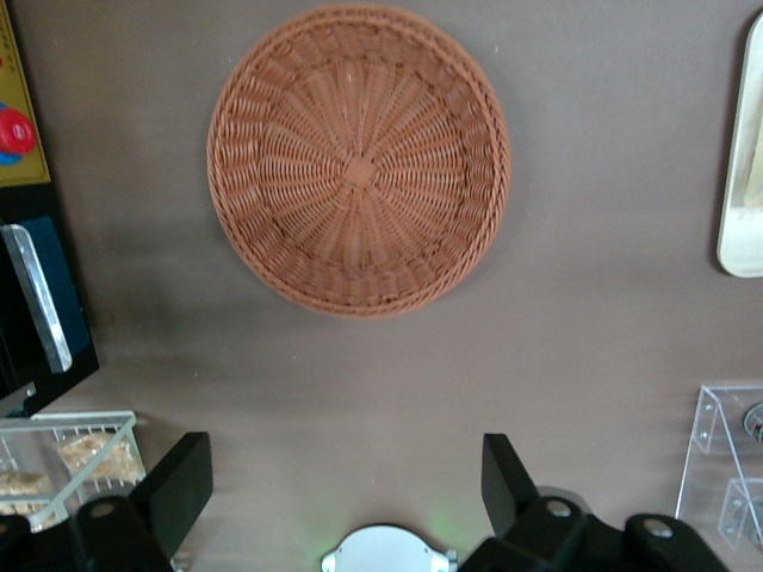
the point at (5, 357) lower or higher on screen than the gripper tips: higher
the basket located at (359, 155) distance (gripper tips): 368 mm
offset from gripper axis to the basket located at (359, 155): 12 mm to the left, then 139 mm up
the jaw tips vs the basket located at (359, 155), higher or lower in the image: lower
